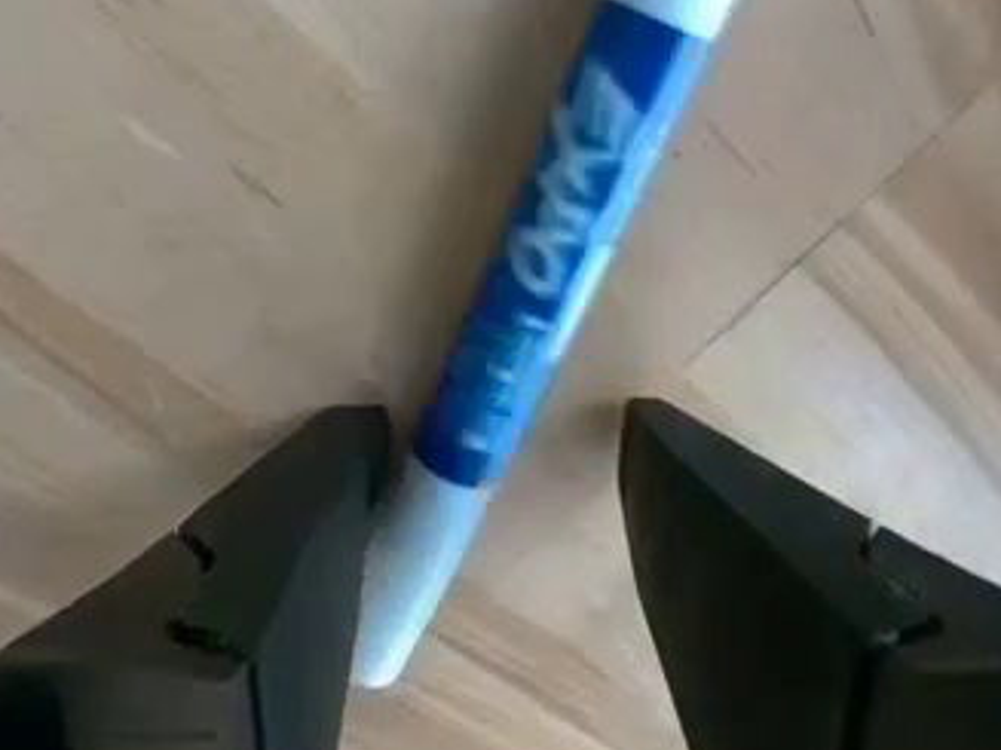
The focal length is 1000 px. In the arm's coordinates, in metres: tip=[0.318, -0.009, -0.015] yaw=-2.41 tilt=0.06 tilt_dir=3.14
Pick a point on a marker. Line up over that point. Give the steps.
Marker: pixel (589, 240)
Where the gripper would land: (503, 439)
Gap right in the picture ~ 0.006 m
Gap up in the picture ~ 0.027 m
Picture right, in the arm's axes = (cos(yaw), sin(yaw)) = (cos(-2.41), sin(-2.41)) = (-0.744, -0.668)
Picture up, in the arm's axes = (-sin(yaw), cos(yaw)) = (0.668, -0.744)
Move = gap right * picture right + gap up * picture up = 0.006 * (-0.744, -0.668) + 0.027 * (0.668, -0.744) = (0.014, -0.024) m
New position = tip + move = (0.318, -0.009) + (0.014, -0.024) = (0.332, -0.033) m
Length of the move = sqrt(0.014**2 + (-0.024)**2) = 0.028 m
Lined up to begin with (within 0.02 m)? 0.028 >= 0.02, so no
